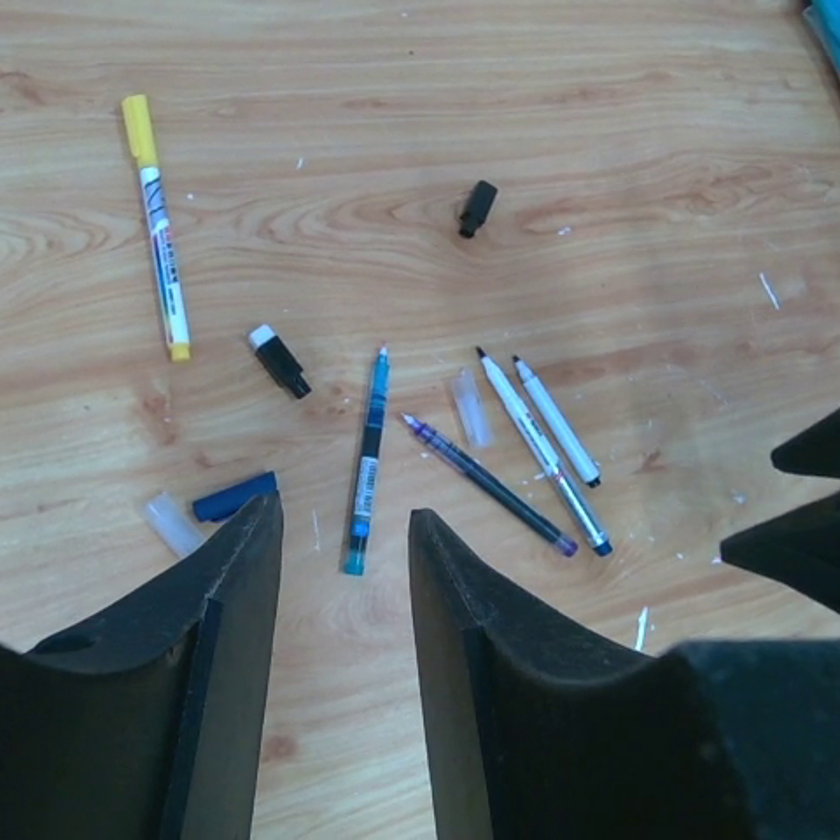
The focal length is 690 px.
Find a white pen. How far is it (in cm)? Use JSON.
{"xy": [585, 464], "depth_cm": 38.3}
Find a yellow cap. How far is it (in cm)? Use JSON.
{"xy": [137, 121], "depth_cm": 34.6}
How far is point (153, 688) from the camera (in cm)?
5.5
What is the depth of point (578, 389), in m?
0.400
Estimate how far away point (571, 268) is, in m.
0.413
